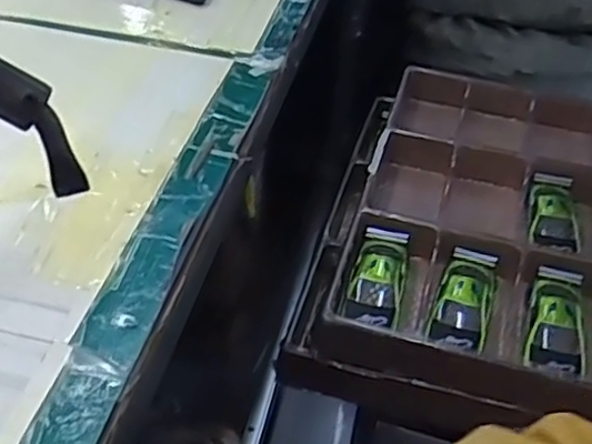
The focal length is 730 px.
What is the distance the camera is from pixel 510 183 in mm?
829

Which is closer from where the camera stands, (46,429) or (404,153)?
(46,429)

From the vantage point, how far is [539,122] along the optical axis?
0.91 meters

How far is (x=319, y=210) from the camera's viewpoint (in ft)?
5.59

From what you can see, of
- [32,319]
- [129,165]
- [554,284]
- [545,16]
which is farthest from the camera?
[545,16]

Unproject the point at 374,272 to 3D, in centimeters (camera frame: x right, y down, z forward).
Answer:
(7.3, 4.7, 68.0)

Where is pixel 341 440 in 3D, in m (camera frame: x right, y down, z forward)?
(0.077, 0.367, 1.235)

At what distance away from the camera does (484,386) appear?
607 millimetres

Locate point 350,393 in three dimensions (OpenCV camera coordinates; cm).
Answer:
(4.9, 15.4, 66.0)

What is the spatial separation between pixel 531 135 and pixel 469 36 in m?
0.35

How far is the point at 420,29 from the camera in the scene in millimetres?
1278

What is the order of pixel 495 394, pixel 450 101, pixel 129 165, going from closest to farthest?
pixel 129 165 < pixel 495 394 < pixel 450 101

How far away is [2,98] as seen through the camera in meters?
0.27

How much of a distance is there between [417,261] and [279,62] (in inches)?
9.62

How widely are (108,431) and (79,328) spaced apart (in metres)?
0.06

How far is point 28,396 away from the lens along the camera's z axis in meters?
0.36

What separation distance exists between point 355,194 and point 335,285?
0.776 feet

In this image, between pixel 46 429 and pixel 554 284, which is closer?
pixel 46 429

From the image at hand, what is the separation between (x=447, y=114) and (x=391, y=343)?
424mm

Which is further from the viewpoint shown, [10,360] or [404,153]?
[404,153]

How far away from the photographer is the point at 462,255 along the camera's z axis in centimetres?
70.1

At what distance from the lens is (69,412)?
0.35 m

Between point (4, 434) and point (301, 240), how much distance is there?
1.37 meters
